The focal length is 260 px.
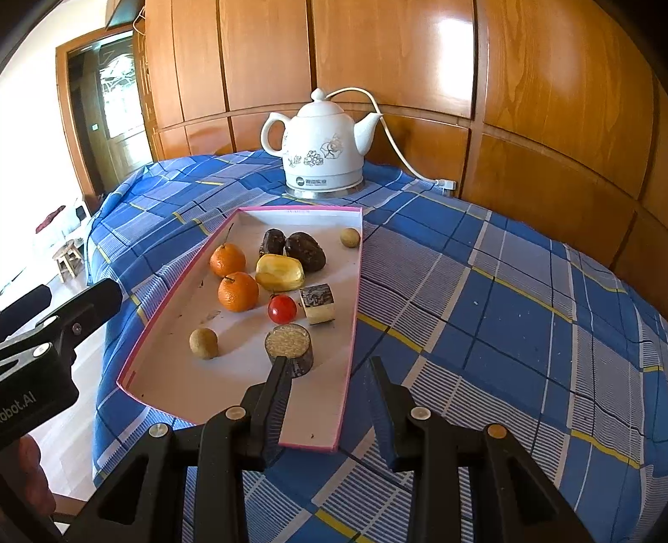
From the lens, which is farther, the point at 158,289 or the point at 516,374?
the point at 158,289

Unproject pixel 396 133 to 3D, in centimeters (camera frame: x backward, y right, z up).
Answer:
(-49.9, 13.5, 30.0)

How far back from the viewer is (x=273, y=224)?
378mm

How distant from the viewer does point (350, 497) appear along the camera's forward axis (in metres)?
0.12

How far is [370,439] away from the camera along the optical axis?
154mm

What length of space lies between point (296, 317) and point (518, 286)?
0.28 metres

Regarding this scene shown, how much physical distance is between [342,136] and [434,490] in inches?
17.73

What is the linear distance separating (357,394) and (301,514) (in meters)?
0.10

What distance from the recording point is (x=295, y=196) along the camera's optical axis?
46.7 cm

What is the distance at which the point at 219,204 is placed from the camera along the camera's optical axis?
449 mm

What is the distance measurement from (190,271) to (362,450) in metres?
0.25

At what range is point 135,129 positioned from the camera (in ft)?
8.98

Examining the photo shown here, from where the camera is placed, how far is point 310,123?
39.0 cm

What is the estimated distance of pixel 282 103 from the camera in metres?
0.62

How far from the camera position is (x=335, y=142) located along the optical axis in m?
0.40

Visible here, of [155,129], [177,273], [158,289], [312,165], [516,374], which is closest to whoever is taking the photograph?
[516,374]

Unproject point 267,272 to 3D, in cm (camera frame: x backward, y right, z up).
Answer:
(-25.1, -6.5, 0.0)

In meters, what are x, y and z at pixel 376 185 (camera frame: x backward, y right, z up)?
(-0.507, 0.086, 0.175)

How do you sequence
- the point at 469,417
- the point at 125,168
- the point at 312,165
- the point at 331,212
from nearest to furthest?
the point at 469,417, the point at 331,212, the point at 312,165, the point at 125,168

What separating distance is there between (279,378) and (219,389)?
126mm

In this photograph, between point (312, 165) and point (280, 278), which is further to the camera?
point (312, 165)

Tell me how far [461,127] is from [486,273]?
309 mm

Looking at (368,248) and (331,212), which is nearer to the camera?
(368,248)
